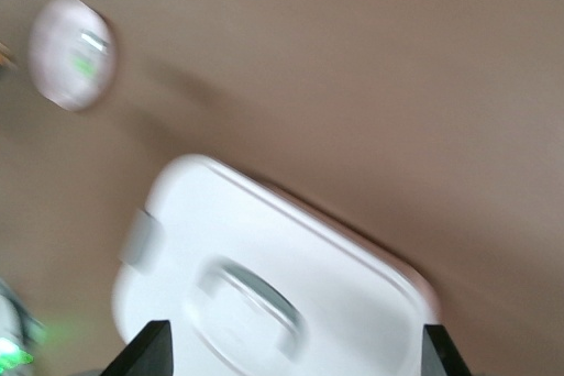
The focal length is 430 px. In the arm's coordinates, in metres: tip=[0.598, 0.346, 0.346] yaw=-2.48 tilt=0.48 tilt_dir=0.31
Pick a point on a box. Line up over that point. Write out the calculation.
Box: pixel (306, 255)
Spot straight below the gripper: (452, 242)
Error right in the image ~ -0.101 m
Error up in the image ~ 0.002 m
Image right, in the arm's axes = (cos(yaw), sin(yaw)) = (cos(-2.48), sin(-2.48)) = (-0.789, -0.614)
Image up, in the arm's axes = (-sin(yaw), cos(yaw)) = (0.614, -0.789)
Move = error right * image right + error up * image up = -0.101 * (-0.789, -0.614) + 0.002 * (0.614, -0.789) = (0.081, 0.060) m
Target = tip + move = (0.598, 0.346) + (0.081, 0.060) = (0.679, 0.406) m
Length of the move = sqrt(0.081**2 + 0.060**2) = 0.101 m
Lined up before moving (within 0.02 m)? 0.101 >= 0.02, so no
